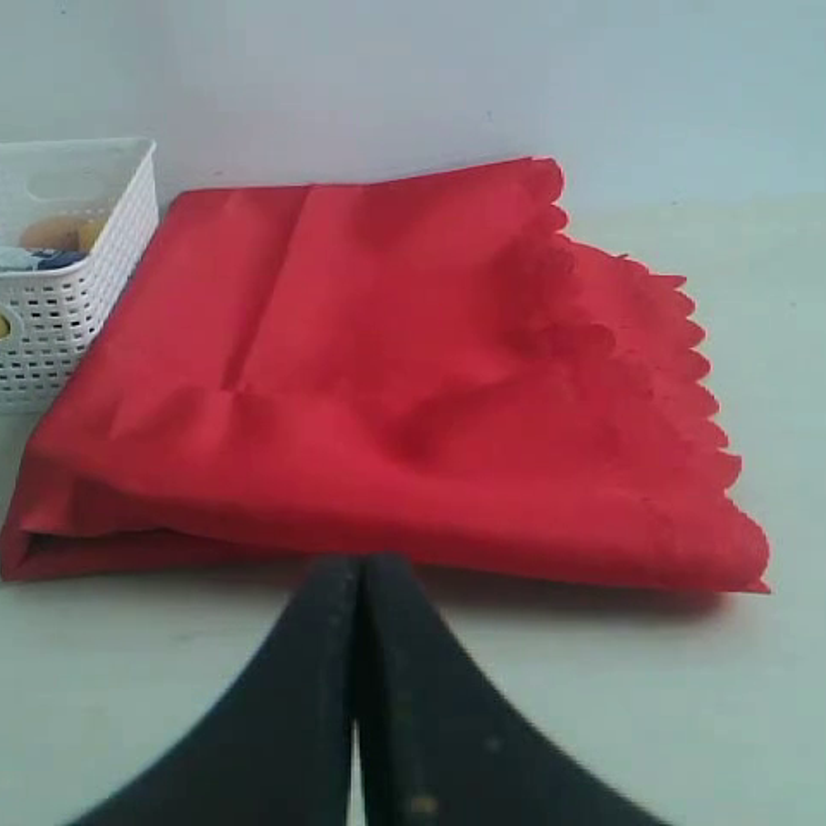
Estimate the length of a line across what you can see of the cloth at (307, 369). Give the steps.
Real size ≈ 33.5 cm
Opposite edges: (79, 365), (702, 376)
Apparent size = √((702 − 79)² + (376 − 365)²) = 623 px
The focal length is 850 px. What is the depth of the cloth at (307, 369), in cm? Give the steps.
Distance = focal length × real size / apparent size = 850 × 33.5 / 623 = 45.7 cm
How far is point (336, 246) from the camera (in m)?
0.598
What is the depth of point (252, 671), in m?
0.085
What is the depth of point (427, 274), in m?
0.570
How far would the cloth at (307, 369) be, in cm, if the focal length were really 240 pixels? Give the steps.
Distance = focal length × real size / apparent size = 240 × 33.5 / 623 = 12.9 cm
